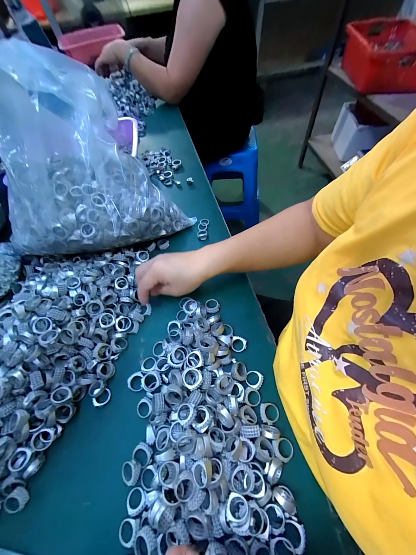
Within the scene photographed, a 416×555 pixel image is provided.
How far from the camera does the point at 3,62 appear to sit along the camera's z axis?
0.271 meters

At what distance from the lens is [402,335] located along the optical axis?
146 millimetres

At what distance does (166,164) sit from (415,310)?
24.03 inches

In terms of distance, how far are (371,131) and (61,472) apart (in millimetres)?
1558

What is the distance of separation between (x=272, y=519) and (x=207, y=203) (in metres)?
0.509

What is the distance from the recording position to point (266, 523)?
8.85 inches

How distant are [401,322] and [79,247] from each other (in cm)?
42.3

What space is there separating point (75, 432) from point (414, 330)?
0.397 m

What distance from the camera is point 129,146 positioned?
62.6 cm

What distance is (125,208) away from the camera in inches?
14.19

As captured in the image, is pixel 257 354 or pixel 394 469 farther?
pixel 257 354

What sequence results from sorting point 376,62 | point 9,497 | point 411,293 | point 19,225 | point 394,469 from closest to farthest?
point 394,469 → point 411,293 → point 9,497 → point 19,225 → point 376,62

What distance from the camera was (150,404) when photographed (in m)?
0.296

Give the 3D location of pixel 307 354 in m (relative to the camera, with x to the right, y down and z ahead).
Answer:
(0.095, 0.073, 0.208)

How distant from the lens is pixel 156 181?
56.7 centimetres

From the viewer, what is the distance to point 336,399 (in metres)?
0.169

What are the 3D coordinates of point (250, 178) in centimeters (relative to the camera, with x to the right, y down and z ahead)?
(22.0, -50.8, 112.2)

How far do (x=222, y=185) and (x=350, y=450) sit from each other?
148.8 cm

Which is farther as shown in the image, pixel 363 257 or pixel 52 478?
pixel 52 478

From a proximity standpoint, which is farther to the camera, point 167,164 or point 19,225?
point 167,164

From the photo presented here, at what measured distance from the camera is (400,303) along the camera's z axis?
0.151 m

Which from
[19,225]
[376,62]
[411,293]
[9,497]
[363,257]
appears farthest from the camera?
[376,62]

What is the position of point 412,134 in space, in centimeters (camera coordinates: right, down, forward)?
(15.9, -11.1, 17.1)
